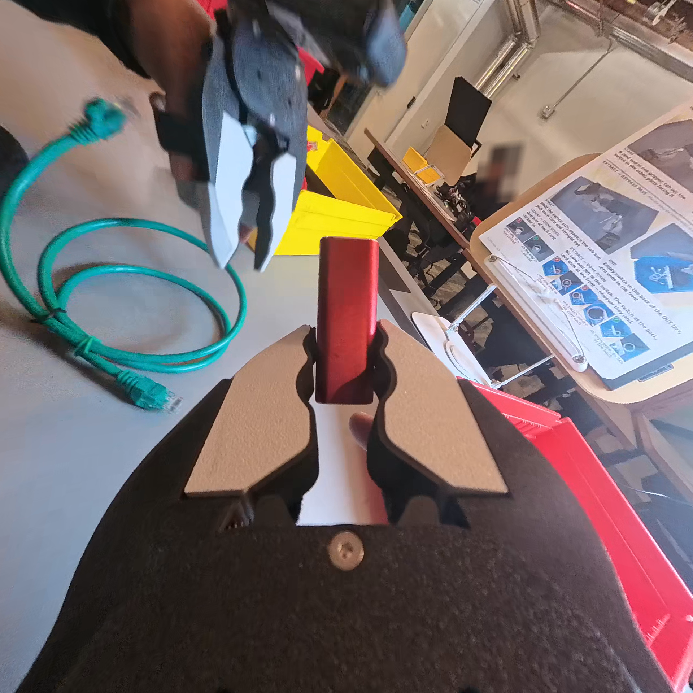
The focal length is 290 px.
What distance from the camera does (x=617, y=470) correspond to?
63.76 inches

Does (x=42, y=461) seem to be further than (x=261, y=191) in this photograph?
No

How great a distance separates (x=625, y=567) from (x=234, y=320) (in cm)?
50.2

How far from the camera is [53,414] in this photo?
0.160 meters

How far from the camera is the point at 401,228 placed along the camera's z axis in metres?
2.411

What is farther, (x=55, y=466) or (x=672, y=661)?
(x=672, y=661)

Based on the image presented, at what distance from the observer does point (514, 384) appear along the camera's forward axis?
2823 mm

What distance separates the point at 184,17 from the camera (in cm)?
17.4

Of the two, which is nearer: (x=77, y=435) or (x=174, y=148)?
(x=77, y=435)

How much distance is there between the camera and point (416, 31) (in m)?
4.412

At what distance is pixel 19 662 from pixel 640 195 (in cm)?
70.3

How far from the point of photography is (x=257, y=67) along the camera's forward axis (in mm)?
176

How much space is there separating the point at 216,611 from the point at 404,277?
668 millimetres

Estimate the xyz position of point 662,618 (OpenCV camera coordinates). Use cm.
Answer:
(30.8, 26.6, 28.4)

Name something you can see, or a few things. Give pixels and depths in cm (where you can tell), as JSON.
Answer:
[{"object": "plug", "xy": [150, 393], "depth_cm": 18.0}, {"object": "yellow bin", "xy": [334, 221], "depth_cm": 39.1}, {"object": "cord", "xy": [150, 360]}, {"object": "red bin", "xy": [600, 487], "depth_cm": 36.0}, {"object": "red switch", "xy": [347, 311], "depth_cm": 11.0}]

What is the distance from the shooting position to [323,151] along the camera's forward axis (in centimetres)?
55.8

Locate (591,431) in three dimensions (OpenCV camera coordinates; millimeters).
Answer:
(1272, 443, 1508)

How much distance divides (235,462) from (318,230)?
1.221 ft
